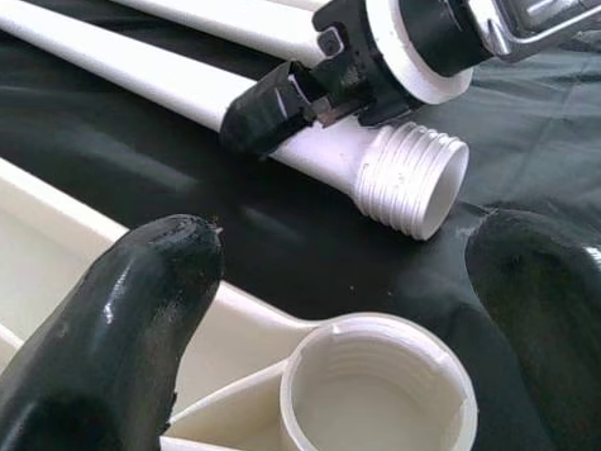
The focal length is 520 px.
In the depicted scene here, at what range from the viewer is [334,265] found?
25.2 cm

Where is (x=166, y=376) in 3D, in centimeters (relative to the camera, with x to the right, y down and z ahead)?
(-2.0, 2.2, 7.7)

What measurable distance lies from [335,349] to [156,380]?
0.339ft

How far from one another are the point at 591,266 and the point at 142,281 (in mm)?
61

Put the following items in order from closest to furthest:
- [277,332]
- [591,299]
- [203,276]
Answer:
[591,299] → [203,276] → [277,332]

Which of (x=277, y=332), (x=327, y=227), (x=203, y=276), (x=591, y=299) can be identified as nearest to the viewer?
(x=591, y=299)

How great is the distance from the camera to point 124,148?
1.075ft

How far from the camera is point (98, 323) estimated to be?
6.2cm

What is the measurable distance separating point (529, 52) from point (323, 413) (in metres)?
0.140

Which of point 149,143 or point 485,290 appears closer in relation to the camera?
point 485,290

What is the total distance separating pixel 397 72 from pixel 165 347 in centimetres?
15.5

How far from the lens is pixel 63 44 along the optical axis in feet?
1.231

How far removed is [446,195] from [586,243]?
0.571 feet

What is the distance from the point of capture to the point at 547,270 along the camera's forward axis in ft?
0.247

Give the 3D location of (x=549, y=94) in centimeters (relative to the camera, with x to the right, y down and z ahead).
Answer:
(19.4, -10.2, 39.5)

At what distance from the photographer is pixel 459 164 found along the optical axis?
240mm

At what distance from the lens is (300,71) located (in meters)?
0.226

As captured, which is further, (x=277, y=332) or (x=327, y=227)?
(x=327, y=227)

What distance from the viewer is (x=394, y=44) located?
19.1cm

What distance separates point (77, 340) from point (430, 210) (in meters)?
0.200

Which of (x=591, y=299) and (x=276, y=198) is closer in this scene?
(x=591, y=299)

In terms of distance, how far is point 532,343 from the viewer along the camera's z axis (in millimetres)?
79

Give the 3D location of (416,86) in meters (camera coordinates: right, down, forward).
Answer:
(0.046, -0.055, 0.200)
